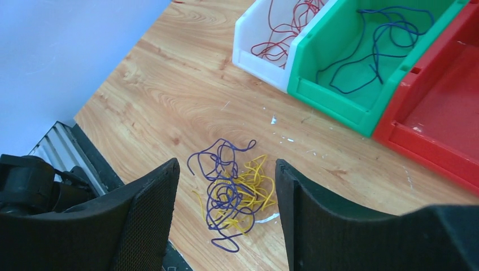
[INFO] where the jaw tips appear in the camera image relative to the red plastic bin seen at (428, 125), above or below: below
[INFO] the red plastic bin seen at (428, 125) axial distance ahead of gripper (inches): 3.9
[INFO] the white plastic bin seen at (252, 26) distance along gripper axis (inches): 11.3
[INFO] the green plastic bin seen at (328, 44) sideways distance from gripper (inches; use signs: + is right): 4.9
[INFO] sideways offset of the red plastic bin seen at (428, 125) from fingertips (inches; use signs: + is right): 8.5
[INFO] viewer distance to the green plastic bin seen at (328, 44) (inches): 12.5
